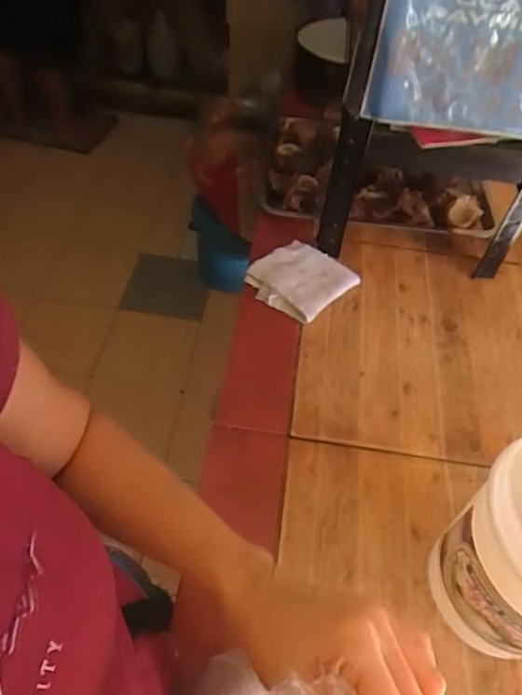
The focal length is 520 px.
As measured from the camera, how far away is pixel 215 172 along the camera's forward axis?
1582 mm

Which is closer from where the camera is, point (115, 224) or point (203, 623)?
point (203, 623)

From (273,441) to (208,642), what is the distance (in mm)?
253

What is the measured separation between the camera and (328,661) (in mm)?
264

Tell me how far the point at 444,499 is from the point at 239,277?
127.3 cm

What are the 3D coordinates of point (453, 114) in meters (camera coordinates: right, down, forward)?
(0.245, -0.297, 0.664)

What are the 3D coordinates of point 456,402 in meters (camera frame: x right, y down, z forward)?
(0.270, 0.077, 0.721)

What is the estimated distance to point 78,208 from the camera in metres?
2.076

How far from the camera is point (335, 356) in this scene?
751 mm

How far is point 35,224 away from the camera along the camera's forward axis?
215.4 centimetres

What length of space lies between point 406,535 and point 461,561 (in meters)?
0.120

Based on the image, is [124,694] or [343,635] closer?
[343,635]

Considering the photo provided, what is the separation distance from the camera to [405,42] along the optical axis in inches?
23.91

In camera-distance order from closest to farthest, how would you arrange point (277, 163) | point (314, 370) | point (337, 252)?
point (314, 370)
point (337, 252)
point (277, 163)

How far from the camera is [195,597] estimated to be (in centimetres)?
50.5

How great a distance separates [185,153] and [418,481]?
1.325 m

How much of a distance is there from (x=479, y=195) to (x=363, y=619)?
35.83 inches

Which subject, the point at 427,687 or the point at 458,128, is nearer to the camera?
the point at 427,687

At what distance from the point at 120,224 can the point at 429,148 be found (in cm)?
149.2

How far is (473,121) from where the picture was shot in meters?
0.669

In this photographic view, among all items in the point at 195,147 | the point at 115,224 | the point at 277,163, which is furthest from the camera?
the point at 115,224

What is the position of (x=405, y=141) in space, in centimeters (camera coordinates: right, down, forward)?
(19.8, -28.3, 71.5)

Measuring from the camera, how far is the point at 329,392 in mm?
710
